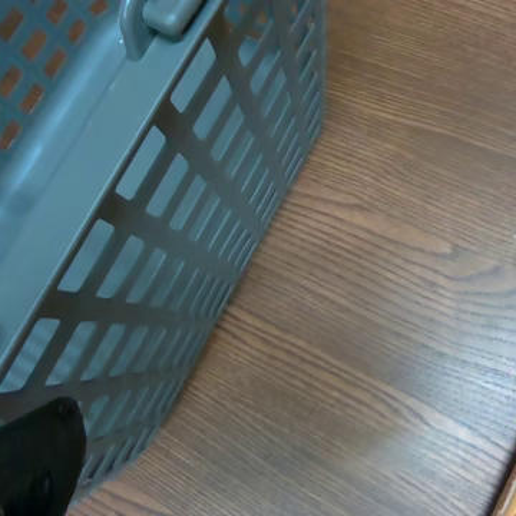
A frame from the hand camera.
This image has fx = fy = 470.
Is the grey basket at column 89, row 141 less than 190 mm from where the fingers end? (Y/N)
Y
